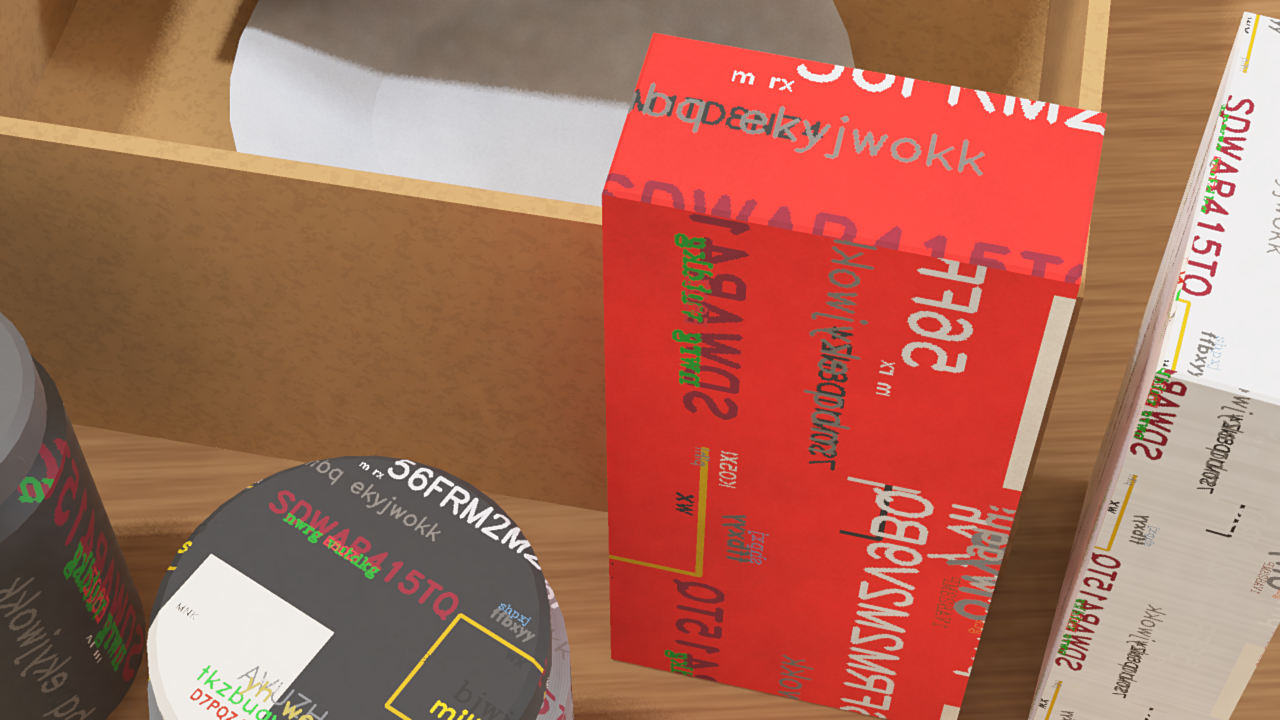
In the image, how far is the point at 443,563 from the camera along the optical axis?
1.331ft

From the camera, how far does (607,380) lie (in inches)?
17.04

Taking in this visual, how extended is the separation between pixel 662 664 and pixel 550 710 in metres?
0.124

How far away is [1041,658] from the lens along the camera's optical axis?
0.535 metres

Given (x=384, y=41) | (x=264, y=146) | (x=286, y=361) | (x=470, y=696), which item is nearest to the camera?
(x=470, y=696)

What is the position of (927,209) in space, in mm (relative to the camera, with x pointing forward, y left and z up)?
(382, -51, 27)

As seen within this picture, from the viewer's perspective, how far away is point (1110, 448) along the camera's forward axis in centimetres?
48.1

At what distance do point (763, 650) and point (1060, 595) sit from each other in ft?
0.266

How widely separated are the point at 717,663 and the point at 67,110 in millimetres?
261

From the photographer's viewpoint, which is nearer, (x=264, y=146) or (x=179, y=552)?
(x=179, y=552)

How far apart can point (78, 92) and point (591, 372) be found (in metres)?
0.217

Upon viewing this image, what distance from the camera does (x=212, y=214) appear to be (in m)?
0.484

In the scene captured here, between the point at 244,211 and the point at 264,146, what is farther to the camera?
the point at 264,146

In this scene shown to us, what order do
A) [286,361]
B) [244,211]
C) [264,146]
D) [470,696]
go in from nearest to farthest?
[470,696] < [244,211] < [286,361] < [264,146]

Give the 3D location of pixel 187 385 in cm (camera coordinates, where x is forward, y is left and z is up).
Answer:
(54.7, 11.4, -0.6)

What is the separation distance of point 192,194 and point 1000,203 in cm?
19.0

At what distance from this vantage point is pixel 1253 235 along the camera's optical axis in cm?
38.9

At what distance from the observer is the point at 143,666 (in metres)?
0.534

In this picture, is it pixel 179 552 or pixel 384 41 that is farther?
pixel 384 41

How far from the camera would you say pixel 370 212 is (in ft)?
1.549

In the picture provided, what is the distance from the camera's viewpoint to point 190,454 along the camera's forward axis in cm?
56.9

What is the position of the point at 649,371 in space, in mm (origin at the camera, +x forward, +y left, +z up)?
(427, -2, -2)

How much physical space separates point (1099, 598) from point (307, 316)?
195 millimetres
